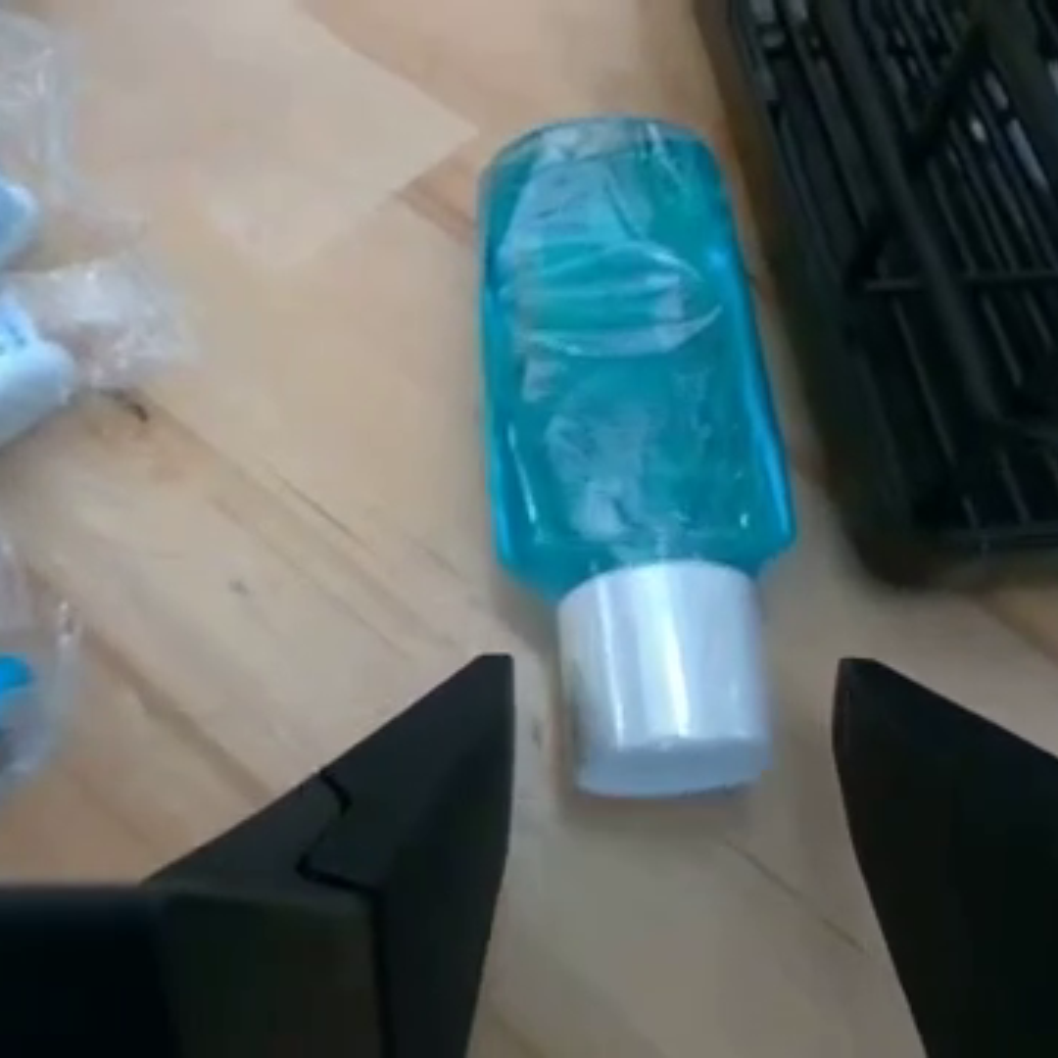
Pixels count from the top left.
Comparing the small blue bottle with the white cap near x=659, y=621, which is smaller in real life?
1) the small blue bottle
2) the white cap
2

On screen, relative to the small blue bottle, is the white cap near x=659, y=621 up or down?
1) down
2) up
1

